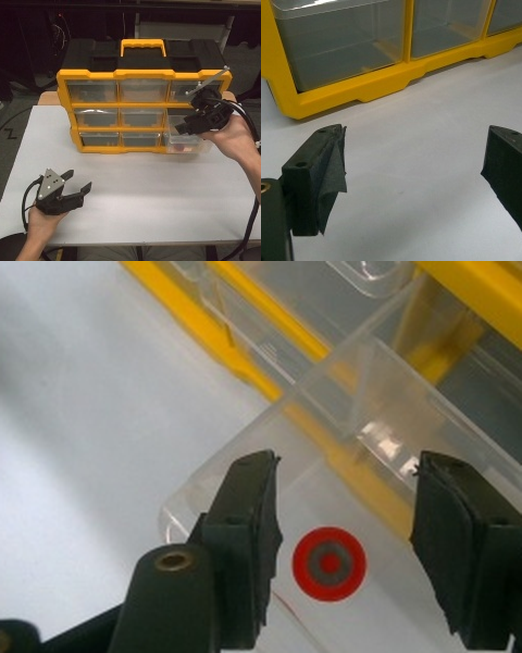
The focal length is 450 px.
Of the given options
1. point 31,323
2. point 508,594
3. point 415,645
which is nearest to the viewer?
point 508,594

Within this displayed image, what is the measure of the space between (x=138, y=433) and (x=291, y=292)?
0.180 meters

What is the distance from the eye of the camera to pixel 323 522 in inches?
12.02

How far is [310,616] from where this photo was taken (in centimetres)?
28.7

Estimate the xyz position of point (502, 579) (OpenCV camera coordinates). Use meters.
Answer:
(0.042, 0.021, 0.073)

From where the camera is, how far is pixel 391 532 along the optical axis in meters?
0.297

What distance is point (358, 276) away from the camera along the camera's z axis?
133mm

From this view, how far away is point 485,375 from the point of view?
21.1 centimetres

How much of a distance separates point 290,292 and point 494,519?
156 mm

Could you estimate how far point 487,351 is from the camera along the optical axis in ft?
0.678

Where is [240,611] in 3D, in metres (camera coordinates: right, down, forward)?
(-0.003, 0.027, 0.079)

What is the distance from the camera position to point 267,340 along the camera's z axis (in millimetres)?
238

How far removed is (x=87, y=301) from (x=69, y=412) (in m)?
0.096

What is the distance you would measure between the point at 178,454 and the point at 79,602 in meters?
0.118

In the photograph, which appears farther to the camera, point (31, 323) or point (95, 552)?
point (31, 323)

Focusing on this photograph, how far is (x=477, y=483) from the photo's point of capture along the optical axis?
0.087 meters

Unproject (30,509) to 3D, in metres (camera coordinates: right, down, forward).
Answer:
(-0.158, 0.037, 0.327)

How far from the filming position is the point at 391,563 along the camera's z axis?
11.49 inches

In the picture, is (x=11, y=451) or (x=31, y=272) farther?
(x=31, y=272)

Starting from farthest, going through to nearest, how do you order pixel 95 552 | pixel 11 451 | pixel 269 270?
pixel 11 451, pixel 95 552, pixel 269 270

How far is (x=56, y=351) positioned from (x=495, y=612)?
14.51 inches

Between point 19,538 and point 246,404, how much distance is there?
18.1cm

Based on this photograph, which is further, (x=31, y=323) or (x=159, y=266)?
(x=31, y=323)
